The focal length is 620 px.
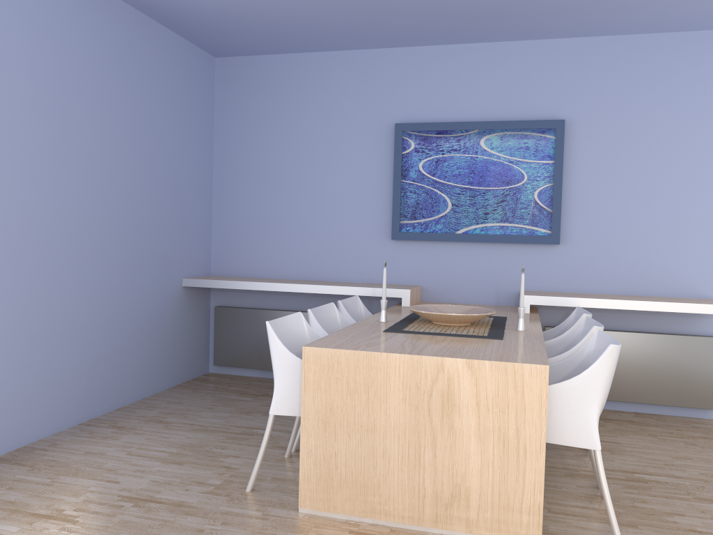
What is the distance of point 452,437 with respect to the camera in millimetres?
2468

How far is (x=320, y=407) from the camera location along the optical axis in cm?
261

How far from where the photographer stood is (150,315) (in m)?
4.47

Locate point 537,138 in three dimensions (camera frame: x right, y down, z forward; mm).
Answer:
(1321, -939, 4515)

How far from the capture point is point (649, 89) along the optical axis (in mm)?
4369

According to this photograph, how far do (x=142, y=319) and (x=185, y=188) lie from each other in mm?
1117

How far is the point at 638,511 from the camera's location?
9.06 feet

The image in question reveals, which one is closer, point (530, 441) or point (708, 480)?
point (530, 441)

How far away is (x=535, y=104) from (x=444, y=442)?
2997mm

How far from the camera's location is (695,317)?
434 cm

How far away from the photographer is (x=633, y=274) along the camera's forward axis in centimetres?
444

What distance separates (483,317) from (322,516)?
1361mm

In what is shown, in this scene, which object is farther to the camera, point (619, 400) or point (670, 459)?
point (619, 400)

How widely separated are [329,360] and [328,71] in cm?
310

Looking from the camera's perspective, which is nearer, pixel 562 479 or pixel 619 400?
pixel 562 479

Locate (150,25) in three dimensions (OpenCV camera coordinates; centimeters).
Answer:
(-145, -170, 434)

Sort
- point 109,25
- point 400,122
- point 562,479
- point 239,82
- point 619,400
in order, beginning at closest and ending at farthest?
point 562,479 < point 109,25 < point 619,400 < point 400,122 < point 239,82

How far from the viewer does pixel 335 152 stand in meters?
4.99

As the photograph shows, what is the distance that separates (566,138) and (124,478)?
3.65 metres

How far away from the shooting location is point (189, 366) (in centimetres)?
504

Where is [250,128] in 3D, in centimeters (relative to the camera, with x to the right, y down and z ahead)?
(-89, -117, 518)

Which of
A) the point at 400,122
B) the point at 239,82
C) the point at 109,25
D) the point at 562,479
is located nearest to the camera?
the point at 562,479

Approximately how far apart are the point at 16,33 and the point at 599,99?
3741 millimetres
